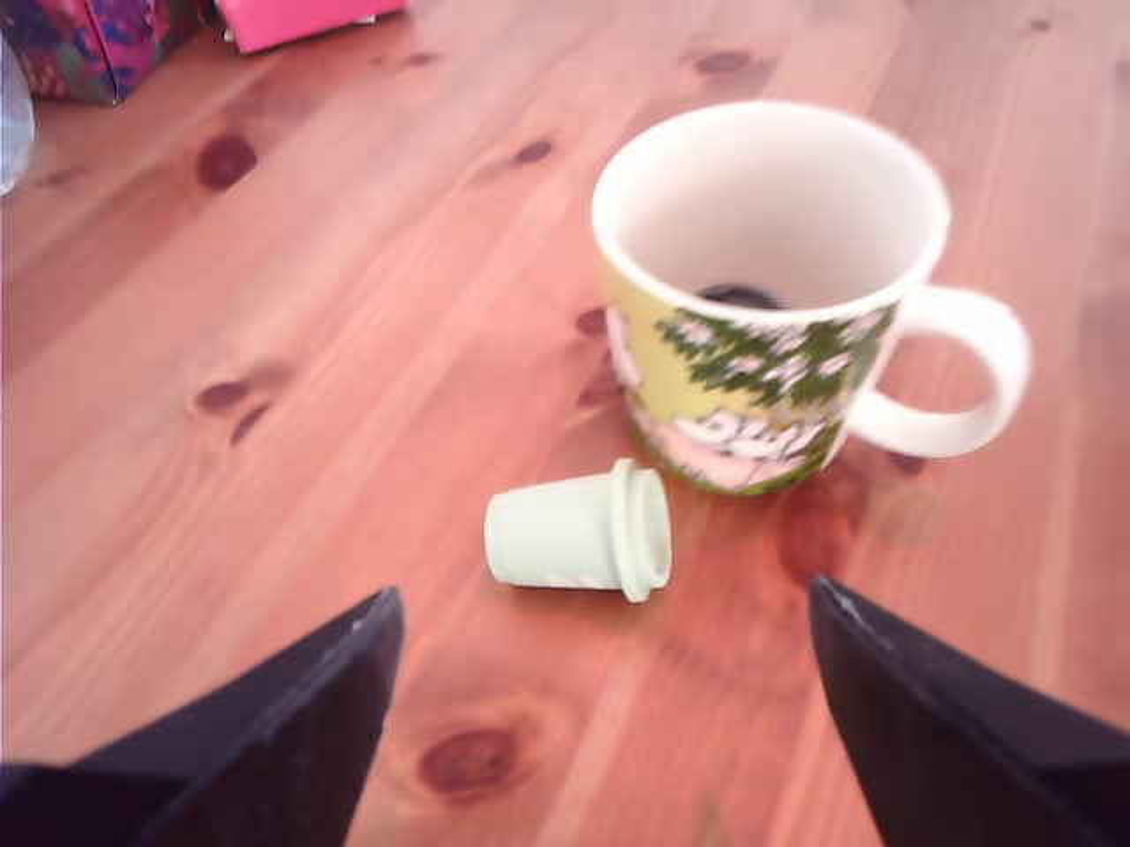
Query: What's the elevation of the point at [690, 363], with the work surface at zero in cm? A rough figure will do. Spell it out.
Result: six centimetres
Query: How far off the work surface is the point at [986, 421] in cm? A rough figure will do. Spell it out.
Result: four centimetres
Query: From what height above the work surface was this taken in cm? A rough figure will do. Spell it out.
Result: twenty centimetres
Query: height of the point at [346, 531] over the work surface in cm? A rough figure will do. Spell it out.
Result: zero centimetres
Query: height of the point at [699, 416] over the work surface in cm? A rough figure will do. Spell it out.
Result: four centimetres
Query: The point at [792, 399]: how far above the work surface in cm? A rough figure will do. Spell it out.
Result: five centimetres
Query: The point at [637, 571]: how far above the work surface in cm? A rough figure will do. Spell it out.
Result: two centimetres
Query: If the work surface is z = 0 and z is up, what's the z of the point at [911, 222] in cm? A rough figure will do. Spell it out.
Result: seven centimetres
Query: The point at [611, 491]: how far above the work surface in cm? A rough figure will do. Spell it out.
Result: three centimetres
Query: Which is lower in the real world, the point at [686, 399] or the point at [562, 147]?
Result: the point at [562, 147]
